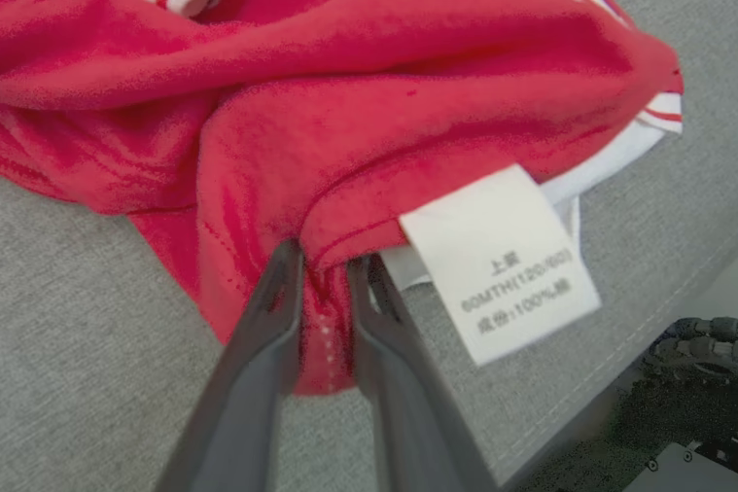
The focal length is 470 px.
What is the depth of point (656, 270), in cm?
18.8
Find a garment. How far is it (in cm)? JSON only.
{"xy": [370, 90], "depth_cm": 10.4}
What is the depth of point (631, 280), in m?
0.184
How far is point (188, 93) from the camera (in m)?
0.125
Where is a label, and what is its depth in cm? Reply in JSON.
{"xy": [500, 263], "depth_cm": 8.8}
